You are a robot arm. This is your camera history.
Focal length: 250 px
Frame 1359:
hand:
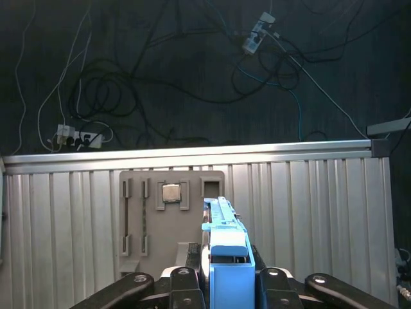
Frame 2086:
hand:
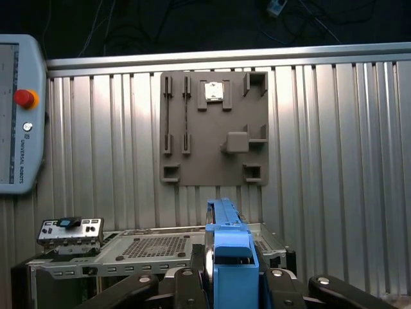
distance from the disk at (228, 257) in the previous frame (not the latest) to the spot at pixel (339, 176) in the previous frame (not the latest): 48.3 centimetres.
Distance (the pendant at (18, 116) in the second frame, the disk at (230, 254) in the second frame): 51.3 centimetres.
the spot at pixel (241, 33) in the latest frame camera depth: 132.5 centimetres.
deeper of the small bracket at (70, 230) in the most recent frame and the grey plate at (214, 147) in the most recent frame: The grey plate.
